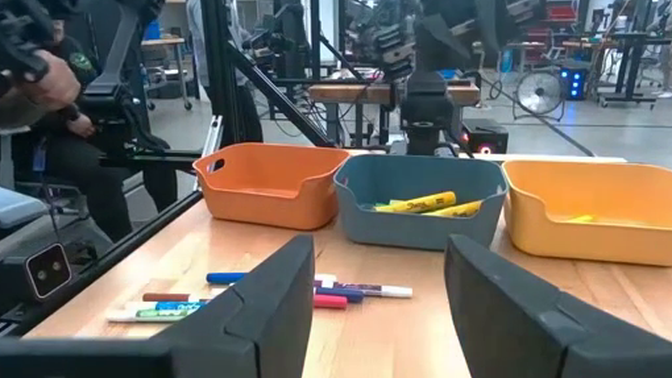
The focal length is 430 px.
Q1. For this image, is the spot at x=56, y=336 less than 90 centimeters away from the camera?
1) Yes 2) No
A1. 1

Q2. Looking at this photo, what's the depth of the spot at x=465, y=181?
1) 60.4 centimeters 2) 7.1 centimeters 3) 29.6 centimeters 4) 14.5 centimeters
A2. 1

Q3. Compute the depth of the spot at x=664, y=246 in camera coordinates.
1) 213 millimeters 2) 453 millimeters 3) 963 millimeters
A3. 2

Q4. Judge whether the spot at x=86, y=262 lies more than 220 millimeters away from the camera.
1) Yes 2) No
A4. 1

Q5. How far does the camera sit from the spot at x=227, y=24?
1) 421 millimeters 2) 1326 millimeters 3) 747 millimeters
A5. 3

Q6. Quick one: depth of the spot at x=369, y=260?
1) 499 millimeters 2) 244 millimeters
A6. 1

